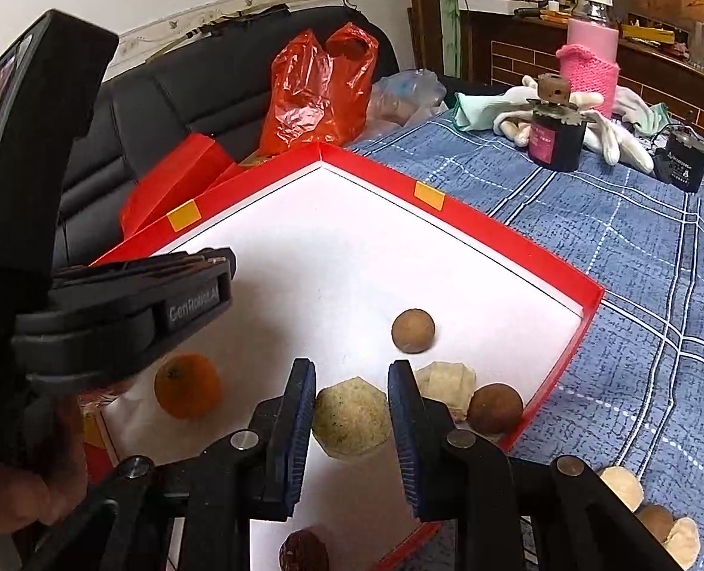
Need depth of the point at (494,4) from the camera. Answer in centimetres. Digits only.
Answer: 91.3
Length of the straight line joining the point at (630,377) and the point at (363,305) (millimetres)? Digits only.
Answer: 163
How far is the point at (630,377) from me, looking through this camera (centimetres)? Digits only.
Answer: 15.9
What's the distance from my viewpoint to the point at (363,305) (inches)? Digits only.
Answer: 8.4
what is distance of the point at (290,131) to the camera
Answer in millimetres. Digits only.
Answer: 794
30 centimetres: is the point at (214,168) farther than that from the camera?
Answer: Yes.
